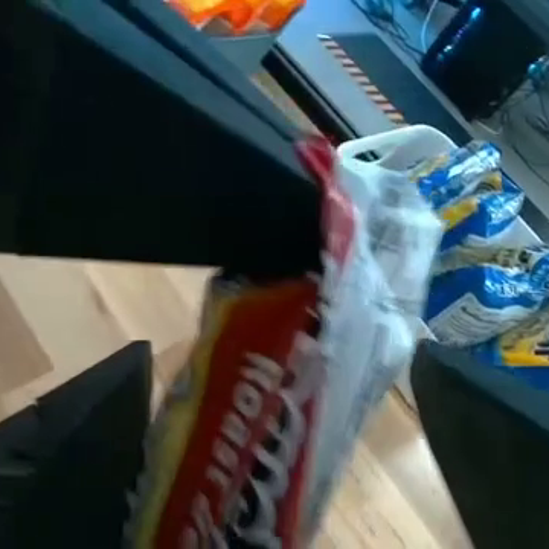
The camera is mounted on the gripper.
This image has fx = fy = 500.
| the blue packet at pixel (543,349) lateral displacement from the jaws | right: 0.155 m |
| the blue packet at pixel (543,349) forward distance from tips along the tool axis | 0.144 m |
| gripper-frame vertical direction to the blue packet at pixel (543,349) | down |
